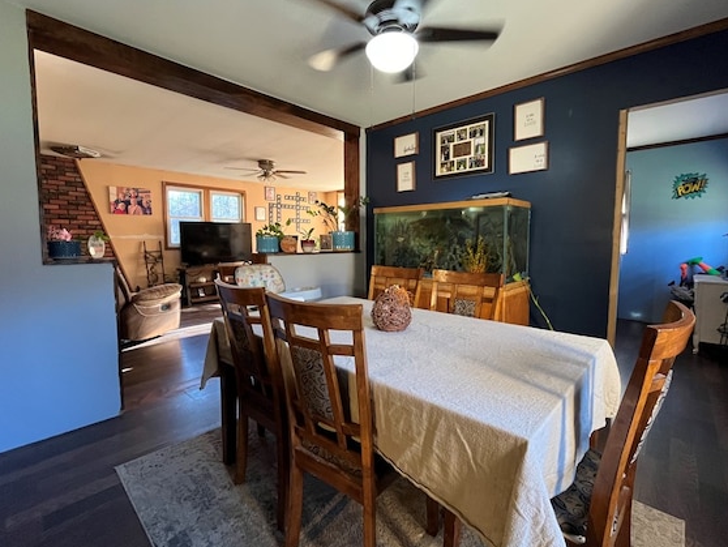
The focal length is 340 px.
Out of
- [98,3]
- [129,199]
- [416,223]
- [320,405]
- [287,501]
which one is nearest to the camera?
[320,405]

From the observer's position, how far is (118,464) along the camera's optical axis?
183 cm

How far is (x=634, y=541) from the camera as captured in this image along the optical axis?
134cm

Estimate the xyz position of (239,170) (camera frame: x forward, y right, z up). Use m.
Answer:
(6.06, -2.23, 1.85)

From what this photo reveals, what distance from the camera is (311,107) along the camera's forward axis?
131 inches

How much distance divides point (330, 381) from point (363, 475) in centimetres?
31

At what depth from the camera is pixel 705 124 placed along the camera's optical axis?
11.8 ft

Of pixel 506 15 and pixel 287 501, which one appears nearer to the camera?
pixel 287 501

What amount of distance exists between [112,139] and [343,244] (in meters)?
3.20

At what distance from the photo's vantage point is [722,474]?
5.52 feet

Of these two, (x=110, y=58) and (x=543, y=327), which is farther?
(x=543, y=327)

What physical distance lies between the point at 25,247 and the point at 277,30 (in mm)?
1934

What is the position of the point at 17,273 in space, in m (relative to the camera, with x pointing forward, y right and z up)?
(1.91, -1.93, 0.00)

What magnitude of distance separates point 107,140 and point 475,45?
449cm

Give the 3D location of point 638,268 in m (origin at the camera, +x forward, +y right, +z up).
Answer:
(4.54, 3.67, 0.07)

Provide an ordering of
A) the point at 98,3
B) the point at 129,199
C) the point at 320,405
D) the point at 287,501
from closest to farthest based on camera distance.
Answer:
the point at 320,405, the point at 287,501, the point at 98,3, the point at 129,199

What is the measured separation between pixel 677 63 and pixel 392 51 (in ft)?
6.57

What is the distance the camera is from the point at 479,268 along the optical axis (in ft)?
9.44

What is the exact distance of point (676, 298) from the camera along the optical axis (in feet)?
12.8

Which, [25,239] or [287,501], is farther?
[25,239]

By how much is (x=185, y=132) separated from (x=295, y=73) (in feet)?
6.80

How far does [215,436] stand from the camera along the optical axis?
2067 millimetres

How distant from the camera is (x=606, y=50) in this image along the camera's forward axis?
2325 millimetres
